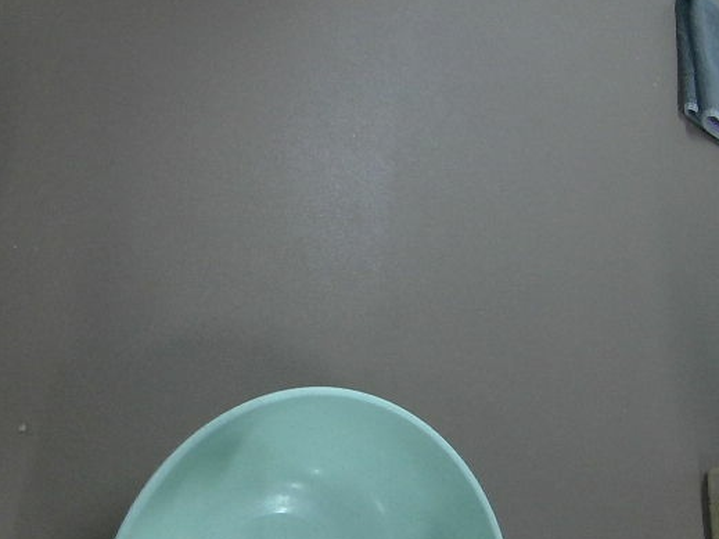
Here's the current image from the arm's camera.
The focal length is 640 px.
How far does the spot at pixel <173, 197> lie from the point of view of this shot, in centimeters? 27.4 centimetres
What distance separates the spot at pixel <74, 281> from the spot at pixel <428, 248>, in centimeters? 16.4 centimetres
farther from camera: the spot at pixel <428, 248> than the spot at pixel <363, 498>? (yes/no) yes
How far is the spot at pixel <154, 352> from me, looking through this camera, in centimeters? 25.0 centimetres
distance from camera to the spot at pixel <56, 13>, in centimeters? 27.8 centimetres
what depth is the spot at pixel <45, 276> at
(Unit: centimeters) 24.2 centimetres
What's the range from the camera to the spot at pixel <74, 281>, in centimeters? 24.6 centimetres
